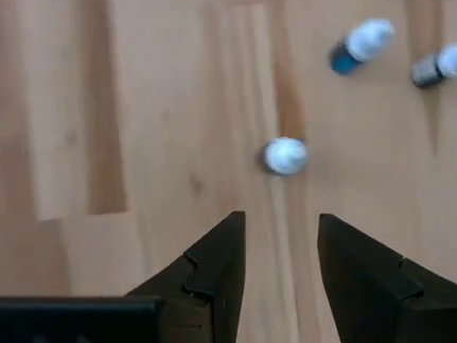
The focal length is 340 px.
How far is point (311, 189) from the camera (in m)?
0.211
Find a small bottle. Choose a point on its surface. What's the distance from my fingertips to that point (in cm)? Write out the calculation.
Where the fingertips would meet: pixel (289, 230), depth ≈ 11.0 cm
Small bottle: pixel (364, 45), depth ≈ 17.8 cm
Forward = object depth - fingertip depth = 17.8 - 11.0 = 6.8 cm
Right of the fingertips ≈ 4.6 cm
Down from the fingertips ≈ -8.4 cm
Distance = √(forward² + right² + down²) = √(6.8² + 4.6² + (-8.4)²) = 11.7 cm
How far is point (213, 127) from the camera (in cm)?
19.8
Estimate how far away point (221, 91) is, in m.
0.200
